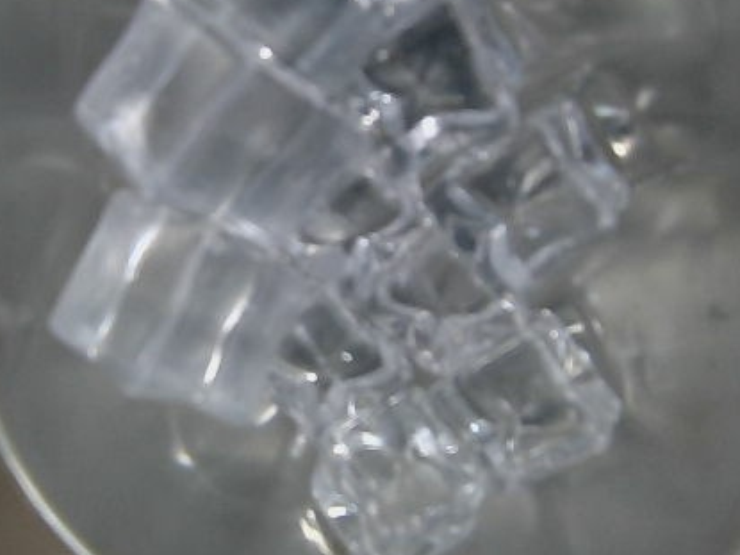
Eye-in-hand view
Looking through the camera, the spot at pixel x=658, y=293 is about 18.8 cm away.
The Euclidean distance from the spot at pixel x=191, y=484 to the spot at pixel x=386, y=554 measures 3.8 cm.
Along the camera's viewing axis, the spot at pixel x=27, y=115 is 15.9 cm out.
The spot at pixel x=386, y=554 has a depth from the camera of 14.6 cm.
Looking through the camera, the spot at pixel x=191, y=484 is about 15.1 cm away.
Straight-line distance, the spot at pixel x=658, y=293 to the spot at pixel x=717, y=386: 2.3 cm.
From where the picture was taken, the spot at pixel x=698, y=243 is about 19.0 cm away.
The depth of the spot at pixel x=553, y=509 is 16.3 cm.
